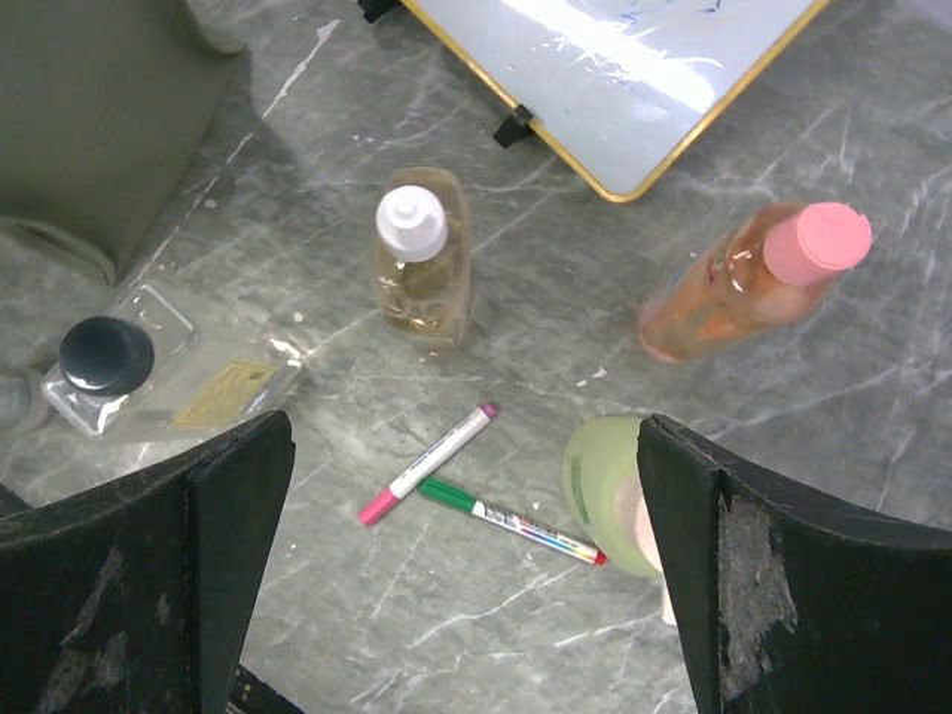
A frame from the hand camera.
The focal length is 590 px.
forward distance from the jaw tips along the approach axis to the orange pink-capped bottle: 4.5 in
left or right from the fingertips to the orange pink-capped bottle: right
